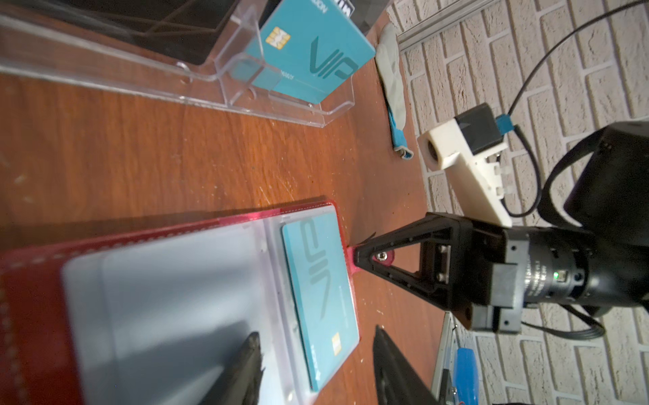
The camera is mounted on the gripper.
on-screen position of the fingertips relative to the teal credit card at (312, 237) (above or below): below
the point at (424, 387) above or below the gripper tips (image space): below
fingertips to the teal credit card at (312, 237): 5.5 cm
